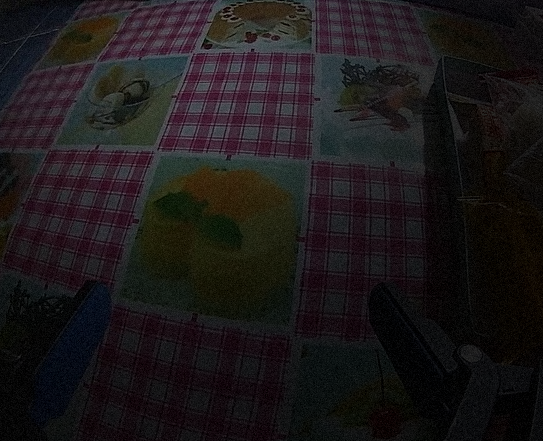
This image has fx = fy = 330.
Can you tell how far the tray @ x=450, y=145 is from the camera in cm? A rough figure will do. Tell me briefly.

Looks like 21 cm.

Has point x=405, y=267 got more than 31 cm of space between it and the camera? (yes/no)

no

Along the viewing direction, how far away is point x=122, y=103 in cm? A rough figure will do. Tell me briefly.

Looks like 28 cm.

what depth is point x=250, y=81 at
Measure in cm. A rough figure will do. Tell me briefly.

Estimated at 28 cm.

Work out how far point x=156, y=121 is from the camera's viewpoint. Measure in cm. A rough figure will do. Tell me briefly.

27 cm.

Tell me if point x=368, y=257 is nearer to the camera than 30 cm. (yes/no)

yes

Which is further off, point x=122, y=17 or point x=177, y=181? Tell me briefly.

Probably point x=122, y=17.

